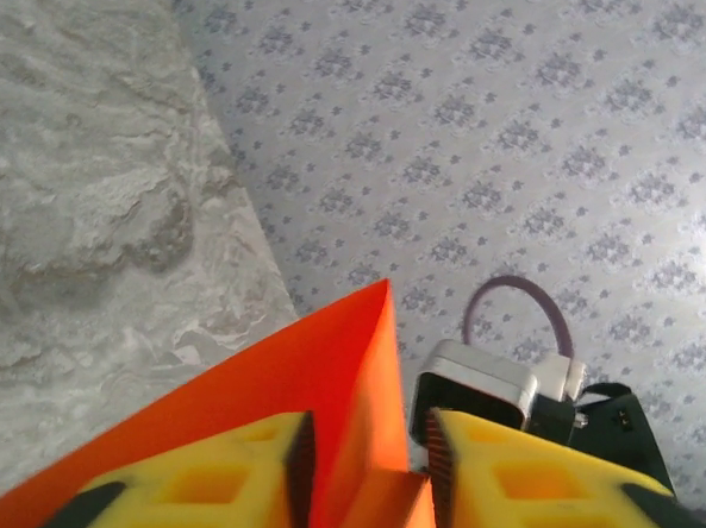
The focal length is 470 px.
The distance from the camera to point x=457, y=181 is 0.616 m.
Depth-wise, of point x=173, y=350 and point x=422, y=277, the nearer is point x=173, y=350.
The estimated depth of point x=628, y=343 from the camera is 0.575 m.
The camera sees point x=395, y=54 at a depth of 0.595 m.
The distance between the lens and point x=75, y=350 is 0.353 m.
